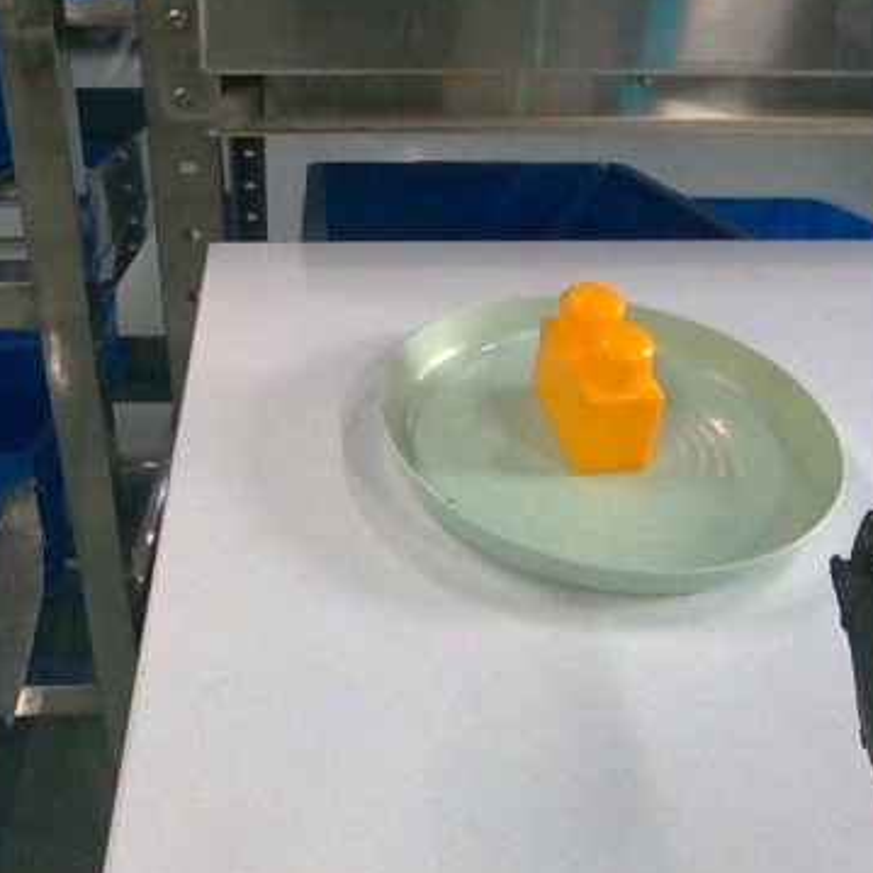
**Question:** How far is the green plate in front of your fingers, counting only the gripper's forward direction? Measure in m. Roughly is fine. Just the number.
**Answer:** 0.23

**Question:** how much to nudge the hand left or right for the orange-yellow block
Measure in m. Roughly is fine.
**Answer:** 0.08 right

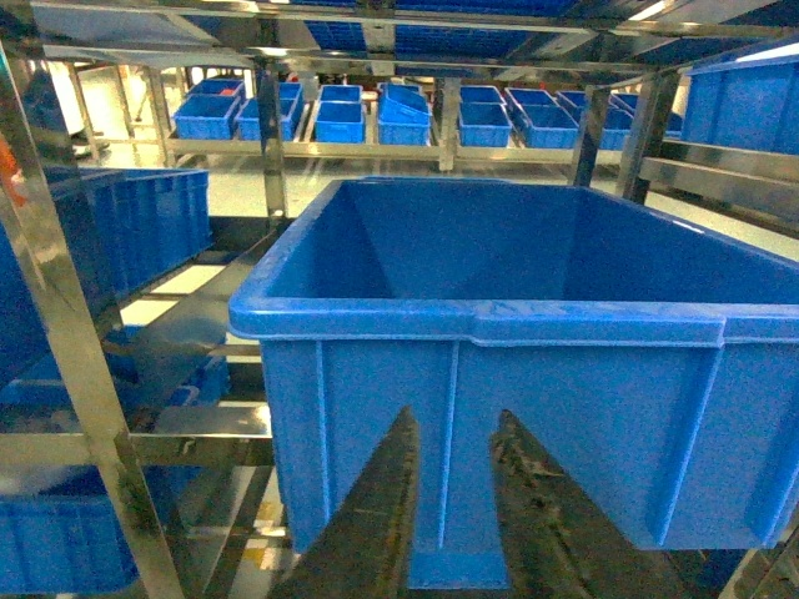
**Question:** How far is the blue bin at pixel (633,331) in front of your fingers, counting only the gripper's forward direction? Measure in m. Roughly is fine. Just the number.
**Answer:** 0.12

**Question:** how much to nudge the hand left or right for the blue bin at pixel (633,331)
Measure in m. Roughly is fine.
**Answer:** 0.10 right

